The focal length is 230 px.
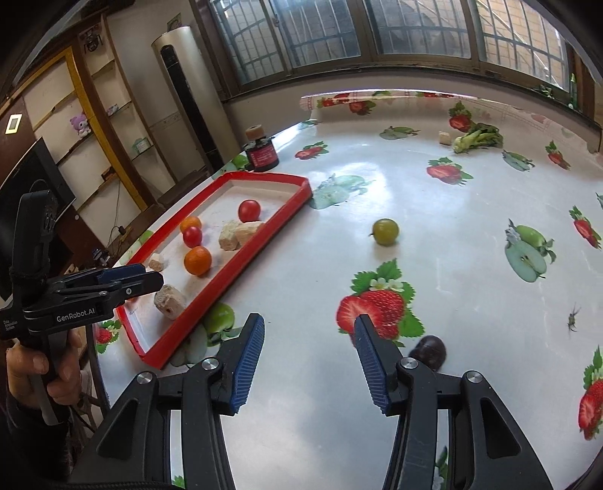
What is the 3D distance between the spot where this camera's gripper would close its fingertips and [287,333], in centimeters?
7.1

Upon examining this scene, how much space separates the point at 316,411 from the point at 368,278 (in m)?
0.124

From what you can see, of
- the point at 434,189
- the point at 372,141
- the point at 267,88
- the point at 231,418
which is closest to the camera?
the point at 231,418

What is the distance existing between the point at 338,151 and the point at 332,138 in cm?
8.1

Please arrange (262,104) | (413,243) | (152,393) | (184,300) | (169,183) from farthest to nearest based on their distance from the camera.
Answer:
(169,183), (262,104), (184,300), (413,243), (152,393)

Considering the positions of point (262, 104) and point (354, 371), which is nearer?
point (354, 371)

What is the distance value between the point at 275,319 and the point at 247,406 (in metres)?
0.083

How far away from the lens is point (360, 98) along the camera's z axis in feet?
1.429

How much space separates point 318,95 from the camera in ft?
1.594

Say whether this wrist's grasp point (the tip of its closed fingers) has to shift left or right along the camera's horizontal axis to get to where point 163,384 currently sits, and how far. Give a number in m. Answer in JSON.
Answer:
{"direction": "left", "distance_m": 0.054}

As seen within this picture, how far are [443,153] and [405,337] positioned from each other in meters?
0.341

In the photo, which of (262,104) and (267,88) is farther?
(262,104)

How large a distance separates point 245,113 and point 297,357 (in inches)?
83.85

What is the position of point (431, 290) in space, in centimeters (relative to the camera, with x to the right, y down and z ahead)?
(10.8, 2.7, 18.1)

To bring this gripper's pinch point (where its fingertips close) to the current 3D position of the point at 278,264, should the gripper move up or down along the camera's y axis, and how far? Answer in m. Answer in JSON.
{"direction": "up", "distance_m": 0.031}

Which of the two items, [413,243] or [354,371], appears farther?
[413,243]

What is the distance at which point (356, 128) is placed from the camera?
48.4cm

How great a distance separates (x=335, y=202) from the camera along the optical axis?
0.973ft

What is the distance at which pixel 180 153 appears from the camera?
71.39 inches

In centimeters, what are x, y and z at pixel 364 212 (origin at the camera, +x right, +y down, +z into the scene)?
(6.9, -5.7, 27.0)

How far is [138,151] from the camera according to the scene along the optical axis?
1.422m

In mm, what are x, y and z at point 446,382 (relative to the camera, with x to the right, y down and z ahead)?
(52, 46, 67)

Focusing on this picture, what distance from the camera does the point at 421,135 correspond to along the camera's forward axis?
1.297ft

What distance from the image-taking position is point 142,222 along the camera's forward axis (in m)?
1.568

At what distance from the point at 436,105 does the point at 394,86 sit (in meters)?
0.815

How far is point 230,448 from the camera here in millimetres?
130

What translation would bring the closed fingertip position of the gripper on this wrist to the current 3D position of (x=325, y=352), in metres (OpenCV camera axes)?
(0.013, 0.036, 0.043)
